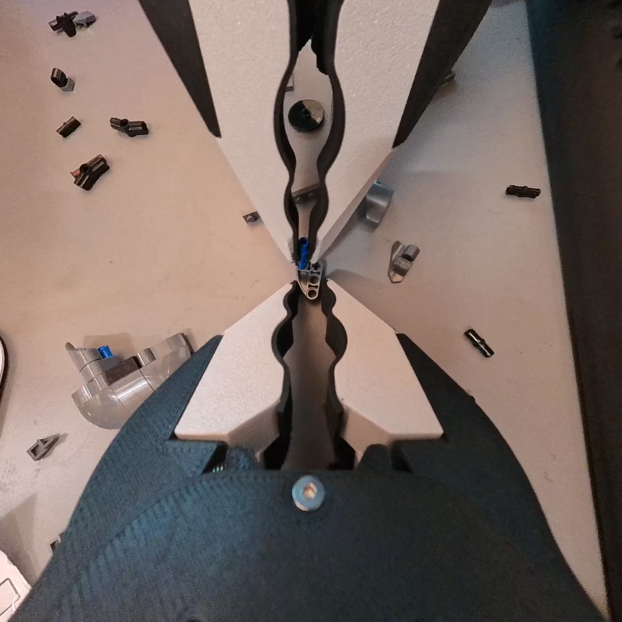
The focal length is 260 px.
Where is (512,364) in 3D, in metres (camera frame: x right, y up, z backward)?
(0.107, -0.028, -0.138)

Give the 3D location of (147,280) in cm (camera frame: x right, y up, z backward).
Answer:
(-10.3, 1.9, -16.5)

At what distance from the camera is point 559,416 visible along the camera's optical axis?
0.431ft

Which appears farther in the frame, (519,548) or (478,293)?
(478,293)

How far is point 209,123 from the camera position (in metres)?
0.084

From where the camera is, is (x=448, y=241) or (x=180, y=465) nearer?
(x=180, y=465)

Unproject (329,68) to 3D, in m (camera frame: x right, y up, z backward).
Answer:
(0.005, 0.072, -0.078)

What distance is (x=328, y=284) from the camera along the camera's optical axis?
0.409 ft

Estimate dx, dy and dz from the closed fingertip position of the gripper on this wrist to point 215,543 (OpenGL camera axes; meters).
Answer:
(-0.016, -0.054, 0.109)

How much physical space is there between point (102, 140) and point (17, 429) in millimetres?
197

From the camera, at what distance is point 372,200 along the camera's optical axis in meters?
0.153

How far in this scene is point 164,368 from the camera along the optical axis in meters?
0.142

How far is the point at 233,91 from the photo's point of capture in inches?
3.06

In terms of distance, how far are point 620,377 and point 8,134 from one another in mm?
410

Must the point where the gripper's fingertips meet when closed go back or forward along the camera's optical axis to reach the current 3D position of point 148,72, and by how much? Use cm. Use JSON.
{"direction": "forward", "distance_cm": 4.3}

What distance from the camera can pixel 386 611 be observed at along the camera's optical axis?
0.121 ft

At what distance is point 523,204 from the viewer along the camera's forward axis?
0.153 meters

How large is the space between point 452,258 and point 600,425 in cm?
10.4

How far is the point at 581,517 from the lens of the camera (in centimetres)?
12.3

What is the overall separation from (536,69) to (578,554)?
270 mm

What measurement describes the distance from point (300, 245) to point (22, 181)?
0.714 feet

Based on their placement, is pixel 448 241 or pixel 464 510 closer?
pixel 464 510

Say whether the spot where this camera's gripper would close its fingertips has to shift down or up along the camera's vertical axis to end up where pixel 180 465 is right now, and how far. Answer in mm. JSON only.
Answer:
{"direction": "down", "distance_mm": 49}

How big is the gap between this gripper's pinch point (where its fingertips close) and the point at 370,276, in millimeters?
35

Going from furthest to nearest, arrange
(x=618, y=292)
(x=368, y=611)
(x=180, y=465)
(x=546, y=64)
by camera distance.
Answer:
(x=546, y=64)
(x=618, y=292)
(x=180, y=465)
(x=368, y=611)

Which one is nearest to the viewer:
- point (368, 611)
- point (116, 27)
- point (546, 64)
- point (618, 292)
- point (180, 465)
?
point (368, 611)

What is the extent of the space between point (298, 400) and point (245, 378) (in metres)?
0.074
